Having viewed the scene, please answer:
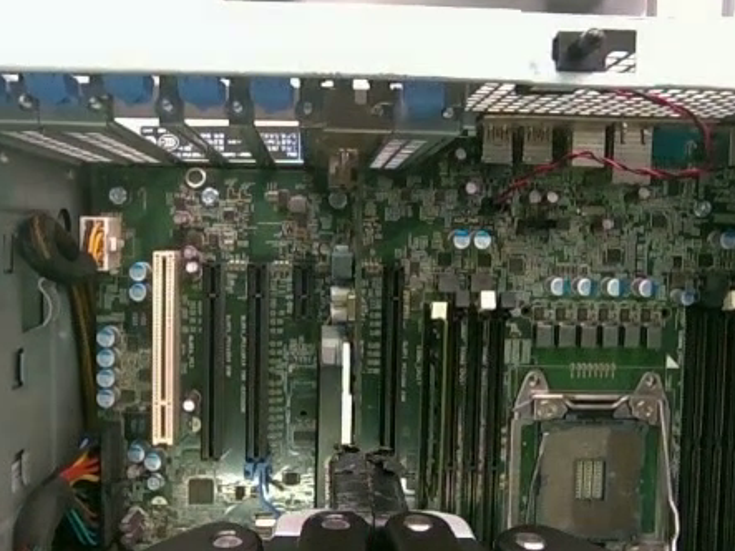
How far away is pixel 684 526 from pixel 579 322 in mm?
111

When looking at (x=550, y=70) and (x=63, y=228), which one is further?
(x=63, y=228)

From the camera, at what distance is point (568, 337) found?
308 mm

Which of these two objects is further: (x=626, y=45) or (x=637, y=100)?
(x=637, y=100)

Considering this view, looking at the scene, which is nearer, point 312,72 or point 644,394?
point 312,72

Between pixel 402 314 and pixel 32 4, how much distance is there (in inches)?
7.92

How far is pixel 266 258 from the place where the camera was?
0.298 metres

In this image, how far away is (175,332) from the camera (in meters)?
0.287

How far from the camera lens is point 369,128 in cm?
18.7

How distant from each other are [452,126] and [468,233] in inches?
4.57

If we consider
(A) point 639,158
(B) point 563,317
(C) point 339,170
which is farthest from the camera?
(B) point 563,317

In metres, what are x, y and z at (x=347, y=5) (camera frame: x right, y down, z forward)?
(-0.005, -0.061, 0.147)

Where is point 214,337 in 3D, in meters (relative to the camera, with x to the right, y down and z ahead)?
(-0.070, 0.028, 0.295)

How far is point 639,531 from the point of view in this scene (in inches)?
12.43

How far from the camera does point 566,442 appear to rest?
31.1cm

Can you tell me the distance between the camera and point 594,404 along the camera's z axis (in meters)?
0.311

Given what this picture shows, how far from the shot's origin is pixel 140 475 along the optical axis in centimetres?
29.4

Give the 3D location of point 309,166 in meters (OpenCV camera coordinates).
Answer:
(-0.026, -0.049, 0.295)

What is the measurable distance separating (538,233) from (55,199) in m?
0.213

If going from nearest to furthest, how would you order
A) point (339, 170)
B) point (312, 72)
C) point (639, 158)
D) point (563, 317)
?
point (312, 72) → point (339, 170) → point (639, 158) → point (563, 317)

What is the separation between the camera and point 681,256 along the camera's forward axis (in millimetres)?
313

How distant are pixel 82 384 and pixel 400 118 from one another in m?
0.198

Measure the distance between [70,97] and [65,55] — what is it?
0.120ft
